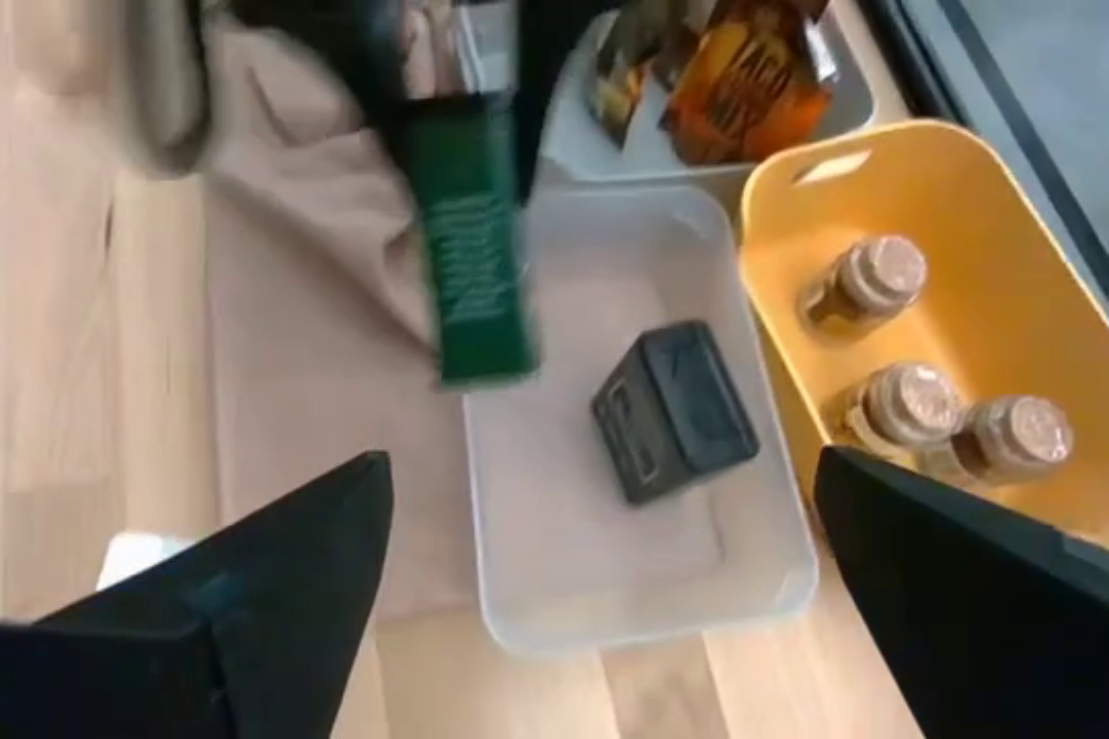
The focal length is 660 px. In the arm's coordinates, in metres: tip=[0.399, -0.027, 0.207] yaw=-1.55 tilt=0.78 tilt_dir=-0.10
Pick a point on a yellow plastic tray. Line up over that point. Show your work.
Yellow plastic tray: at (1007, 325)
Spot straight below the gripper: (514, 592)
Gap right in the picture ≈ 0.242 m
Gap up in the picture ≈ 0.126 m
Picture right, in the arm's axes = (cos(yaw), sin(yaw)) = (cos(-1.55), sin(-1.55)) = (0.021, -1.000)
Picture up, in the arm's axes = (-sin(yaw), cos(yaw)) = (1.000, 0.021)
Move = gap right × picture right + gap up × picture up = 0.242 × (0.021, -1.000) + 0.126 × (1.000, 0.021) = (0.131, -0.239) m
Goal = tip + move = (0.399, -0.027) + (0.131, -0.239) = (0.530, -0.266) m
Distance to move = √(0.131² + (-0.239)²) = 0.273 m
Lined up before moving (within 0.02 m)? 0.273 ≥ 0.02, so no
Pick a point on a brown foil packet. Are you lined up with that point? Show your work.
Brown foil packet: at (752, 95)
Spot straight below the gripper: (514, 592)
Gap right in the picture ≈ 0.110 m
Gap up in the picture ≈ 0.231 m
Picture right, in the arm's axes = (cos(yaw), sin(yaw)) = (cos(-1.55), sin(-1.55)) = (0.021, -1.000)
Picture up, in the arm's axes = (-sin(yaw), cos(yaw)) = (1.000, 0.021)
Move = gap right × picture right + gap up × picture up = 0.110 × (0.021, -1.000) + 0.231 × (1.000, 0.021) = (0.233, -0.105) m
Goal = tip + move = (0.399, -0.027) + (0.233, -0.105) = (0.632, -0.132) m
Distance to move = √(0.233² + (-0.105)²) = 0.256 m
Lined up (within 0.02 m)? 0.256 ≥ 0.02, so no
